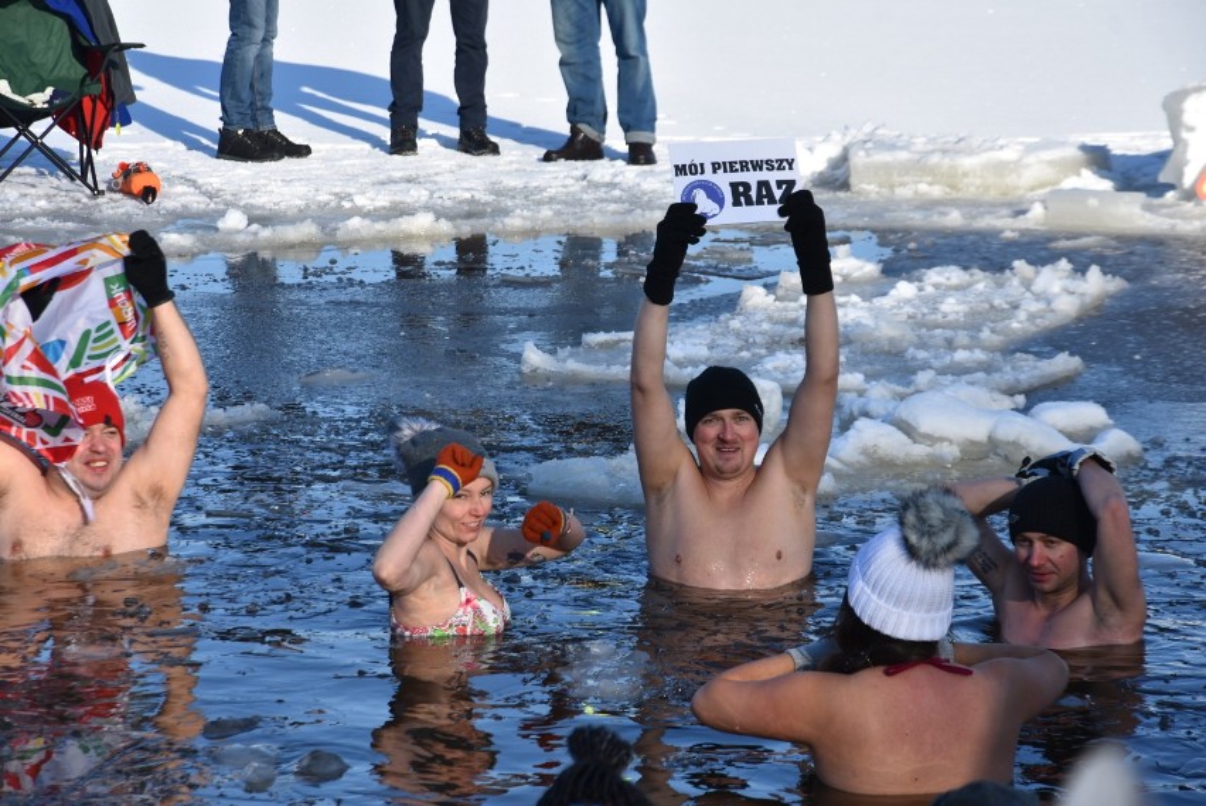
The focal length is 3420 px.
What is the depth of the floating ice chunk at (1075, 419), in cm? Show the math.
Edge pixels: (1028, 415), (1108, 413)
Real span ≈ 31.1 cm
Apparent span = √((1108 - 1028)² + (415 - 413)²) = 80 px
Distance = focal length × real span / apparent span = 3420 × 31.1 / 80 = 1329.5 cm
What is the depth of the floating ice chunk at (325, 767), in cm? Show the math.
Edge pixels: (296, 766), (349, 766)
Real span ≈ 12.3 cm
Apparent span = 349 - 296 = 53 px
Distance = focal length × real span / apparent span = 3420 × 12.3 / 53 = 793.7 cm
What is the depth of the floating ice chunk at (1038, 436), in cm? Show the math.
Edge pixels: (999, 415), (1076, 447)
Real span ≈ 31.3 cm
Apparent span = √((1076 - 999)² + (447 - 415)²) = 83 px
Distance = focal length × real span / apparent span = 3420 × 31.3 / 83 = 1289.7 cm
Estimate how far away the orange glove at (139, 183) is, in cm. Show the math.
Edge pixels: (113, 171), (160, 191)
Real span ≈ 34.6 cm
Apparent span = √((160 - 113)² + (191 - 171)²) = 51 px
Distance = focal length × real span / apparent span = 3420 × 34.6 / 51 = 2320.2 cm
